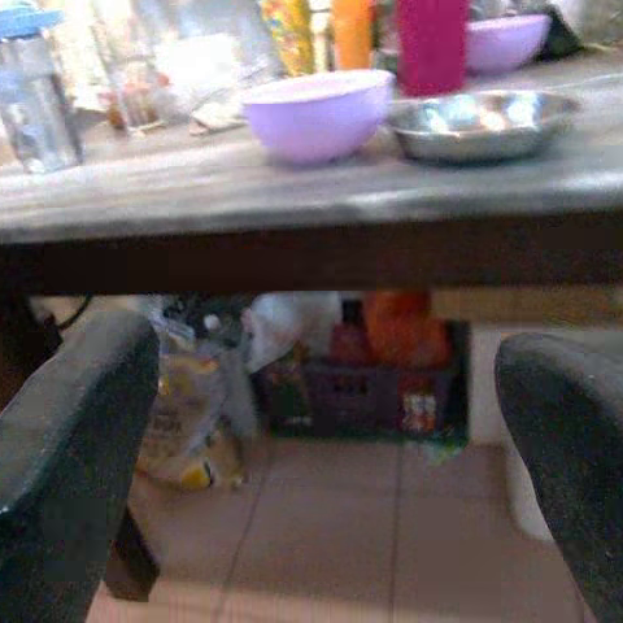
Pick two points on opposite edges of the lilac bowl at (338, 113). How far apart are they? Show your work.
Real size: about 12.2 cm
Endpoints: (250, 129), (389, 105)
Size in the image = sqrt((389 - 250)^2 + (129 - 105)^2) = 141 px
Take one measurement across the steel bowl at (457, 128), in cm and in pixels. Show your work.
Real size: about 12.6 cm
Endpoints: (394, 132), (569, 122)
Size in the image = sqrt((569 - 394)^2 + (132 - 122)^2) = 175 px
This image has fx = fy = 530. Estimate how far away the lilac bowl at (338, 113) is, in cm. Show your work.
Depth = focal length * real size / size in the image = 530 * 12.2 / 141 = 45.9 cm
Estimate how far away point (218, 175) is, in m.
0.492
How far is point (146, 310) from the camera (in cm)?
105.0
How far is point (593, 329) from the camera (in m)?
0.877
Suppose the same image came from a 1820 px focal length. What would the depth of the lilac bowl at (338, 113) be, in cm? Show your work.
Depth = focal length * real size / size in the image = 1820 * 12.2 / 141 = 157.5 cm
